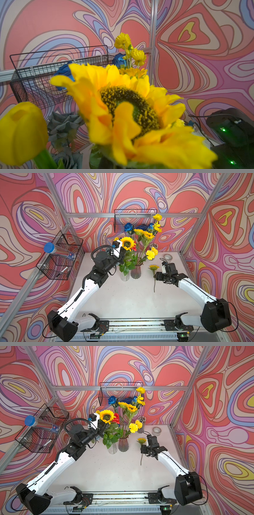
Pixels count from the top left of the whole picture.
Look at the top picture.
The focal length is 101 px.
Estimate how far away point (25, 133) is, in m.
0.076
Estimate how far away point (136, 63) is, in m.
0.336
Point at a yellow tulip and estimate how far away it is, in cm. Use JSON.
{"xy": [19, 133], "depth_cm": 7.3}
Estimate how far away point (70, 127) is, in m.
0.176
